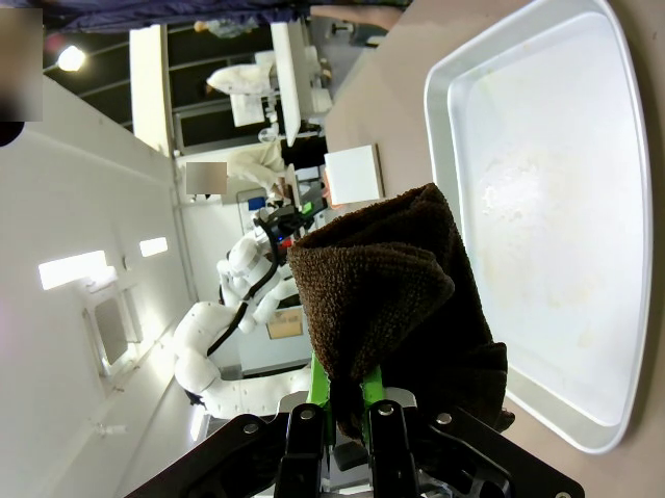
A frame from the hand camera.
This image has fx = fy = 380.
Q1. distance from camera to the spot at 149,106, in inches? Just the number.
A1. 225.2

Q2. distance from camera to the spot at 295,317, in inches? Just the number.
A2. 137.0

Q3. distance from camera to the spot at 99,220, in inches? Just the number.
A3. 124.1

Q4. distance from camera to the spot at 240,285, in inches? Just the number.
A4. 45.7

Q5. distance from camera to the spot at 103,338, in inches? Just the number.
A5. 107.9

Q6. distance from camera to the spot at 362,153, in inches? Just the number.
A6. 28.5

